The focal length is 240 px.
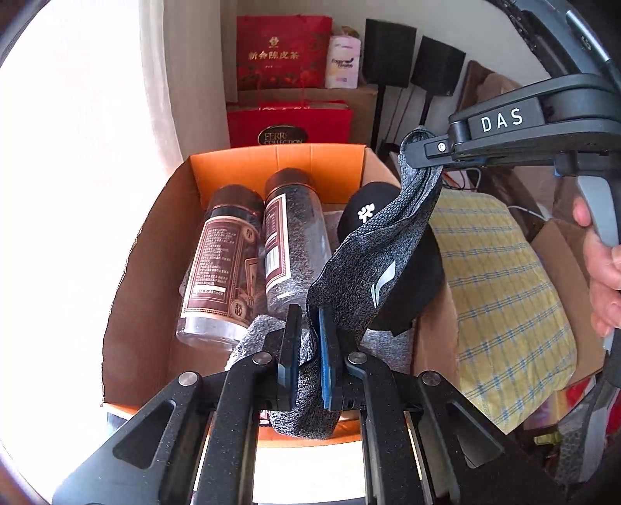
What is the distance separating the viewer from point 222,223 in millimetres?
211

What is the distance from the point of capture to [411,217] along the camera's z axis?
14.4 cm

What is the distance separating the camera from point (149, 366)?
0.165 m

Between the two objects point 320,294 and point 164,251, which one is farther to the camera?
point 164,251

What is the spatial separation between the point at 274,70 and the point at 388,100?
1.919 feet

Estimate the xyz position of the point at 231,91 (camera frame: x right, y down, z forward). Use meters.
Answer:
(-0.190, -0.395, 0.481)

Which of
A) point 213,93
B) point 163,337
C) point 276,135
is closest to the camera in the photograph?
point 163,337

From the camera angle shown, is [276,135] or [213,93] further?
[276,135]

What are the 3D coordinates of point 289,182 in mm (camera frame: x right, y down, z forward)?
(-20, -73, 252)

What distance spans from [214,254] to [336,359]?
5.79 inches

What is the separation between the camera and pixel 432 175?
14.3 cm

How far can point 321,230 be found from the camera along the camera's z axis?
0.229m

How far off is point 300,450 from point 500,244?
42.6 centimetres

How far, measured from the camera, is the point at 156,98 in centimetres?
17.6

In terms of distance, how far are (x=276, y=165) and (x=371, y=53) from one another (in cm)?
57.0

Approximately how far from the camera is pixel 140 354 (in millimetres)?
158

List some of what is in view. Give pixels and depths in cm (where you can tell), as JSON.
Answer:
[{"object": "grey sock", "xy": [372, 264], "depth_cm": 14.7}, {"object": "orange box", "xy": [271, 163], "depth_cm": 29.2}, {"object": "black cap", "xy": [403, 280]}]

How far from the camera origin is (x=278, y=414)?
3.93 inches
